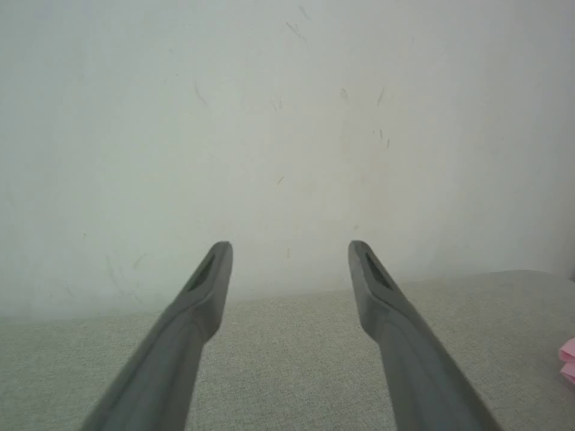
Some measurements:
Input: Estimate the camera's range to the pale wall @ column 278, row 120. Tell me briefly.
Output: From the lens, the pale wall @ column 278, row 120 is about 40.5 cm away.
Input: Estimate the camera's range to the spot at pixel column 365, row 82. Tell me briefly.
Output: The distance from the camera to the spot at pixel column 365, row 82 is 42.1 cm.
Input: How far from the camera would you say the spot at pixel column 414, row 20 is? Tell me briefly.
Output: The camera is separated from the spot at pixel column 414, row 20 by 40.6 cm.
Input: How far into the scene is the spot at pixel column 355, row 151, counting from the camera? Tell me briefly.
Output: The camera sees the spot at pixel column 355, row 151 at a depth of 46.1 cm.
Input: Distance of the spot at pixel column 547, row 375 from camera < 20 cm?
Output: no
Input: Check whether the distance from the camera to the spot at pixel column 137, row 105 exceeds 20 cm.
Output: yes
